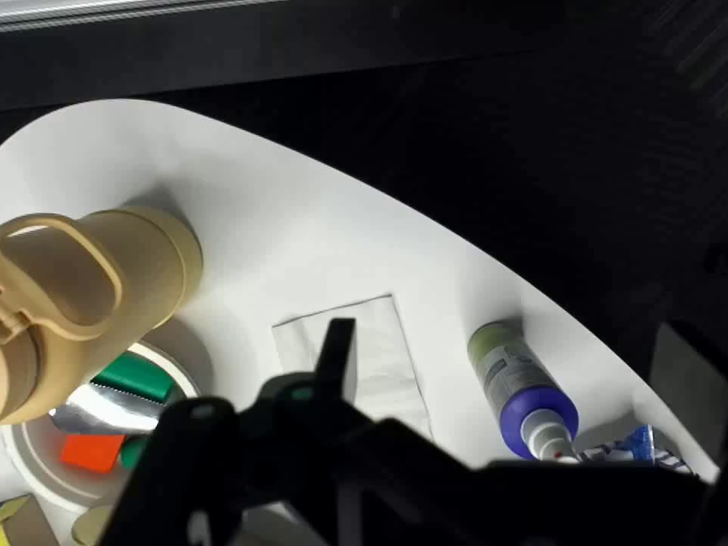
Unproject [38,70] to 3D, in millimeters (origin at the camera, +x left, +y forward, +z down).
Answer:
(247, 441, -155)

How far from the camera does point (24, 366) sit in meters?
0.258

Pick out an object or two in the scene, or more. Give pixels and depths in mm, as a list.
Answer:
- napkin [384,357]: 492 mm

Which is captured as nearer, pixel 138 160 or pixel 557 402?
pixel 557 402

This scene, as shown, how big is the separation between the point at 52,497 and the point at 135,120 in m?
0.304

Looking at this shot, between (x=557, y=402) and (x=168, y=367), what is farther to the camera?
(x=168, y=367)

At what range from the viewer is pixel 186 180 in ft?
1.495

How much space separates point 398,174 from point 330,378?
3.729 ft

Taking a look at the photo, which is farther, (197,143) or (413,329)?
(413,329)

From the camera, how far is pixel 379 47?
430 millimetres

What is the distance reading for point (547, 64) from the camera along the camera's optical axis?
1170mm

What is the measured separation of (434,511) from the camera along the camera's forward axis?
0.076 meters

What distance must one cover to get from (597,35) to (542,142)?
0.242 metres

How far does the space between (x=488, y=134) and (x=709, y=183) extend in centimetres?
52.8

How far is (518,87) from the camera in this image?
3.878 ft

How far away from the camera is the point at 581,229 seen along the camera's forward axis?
1.265 meters

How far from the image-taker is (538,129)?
1.205 meters

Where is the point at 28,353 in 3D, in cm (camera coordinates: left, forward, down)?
(15.0, 26.0, 3.6)
